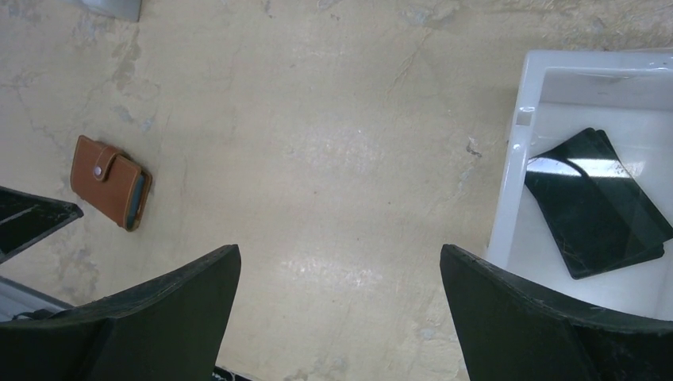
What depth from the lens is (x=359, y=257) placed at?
0.299 meters

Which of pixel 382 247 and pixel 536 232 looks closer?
pixel 536 232

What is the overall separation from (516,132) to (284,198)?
0.207 meters

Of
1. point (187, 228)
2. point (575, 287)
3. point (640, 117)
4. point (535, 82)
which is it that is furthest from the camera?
point (187, 228)

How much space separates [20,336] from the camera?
0.047 m

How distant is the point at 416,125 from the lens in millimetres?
273

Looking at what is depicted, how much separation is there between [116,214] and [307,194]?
236 mm

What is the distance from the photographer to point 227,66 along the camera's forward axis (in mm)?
338

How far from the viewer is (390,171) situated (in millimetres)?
283

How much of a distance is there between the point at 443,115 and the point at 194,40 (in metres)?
0.265

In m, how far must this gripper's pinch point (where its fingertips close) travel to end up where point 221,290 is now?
0.049

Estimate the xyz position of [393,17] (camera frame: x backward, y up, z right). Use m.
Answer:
(-0.275, 0.142, 0.040)

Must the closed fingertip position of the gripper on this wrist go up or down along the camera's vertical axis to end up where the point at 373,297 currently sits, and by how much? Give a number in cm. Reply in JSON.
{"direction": "down", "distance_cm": 6.1}

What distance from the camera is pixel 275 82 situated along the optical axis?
1.047ft

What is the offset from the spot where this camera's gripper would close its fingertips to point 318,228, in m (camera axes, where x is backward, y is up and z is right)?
(-0.163, -0.004, -0.020)

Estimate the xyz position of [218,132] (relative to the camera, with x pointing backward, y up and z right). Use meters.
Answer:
(-0.347, 0.064, -0.126)

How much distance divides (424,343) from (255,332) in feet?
0.558

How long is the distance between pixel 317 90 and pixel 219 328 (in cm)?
23.0

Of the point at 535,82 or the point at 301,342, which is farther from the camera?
the point at 301,342

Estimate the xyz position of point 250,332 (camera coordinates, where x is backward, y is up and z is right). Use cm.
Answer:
(-34.9, -14.0, -9.4)

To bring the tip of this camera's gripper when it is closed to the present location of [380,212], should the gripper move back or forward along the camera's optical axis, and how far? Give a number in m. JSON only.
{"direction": "forward", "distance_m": 0.140}

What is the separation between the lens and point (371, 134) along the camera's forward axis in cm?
28.8

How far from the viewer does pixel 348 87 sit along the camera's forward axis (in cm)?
29.3

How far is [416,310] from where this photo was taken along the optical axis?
28.3 cm

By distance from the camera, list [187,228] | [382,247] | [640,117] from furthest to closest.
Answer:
1. [187,228]
2. [382,247]
3. [640,117]

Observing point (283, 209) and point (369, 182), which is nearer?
point (369, 182)

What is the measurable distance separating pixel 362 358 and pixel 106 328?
27.5cm
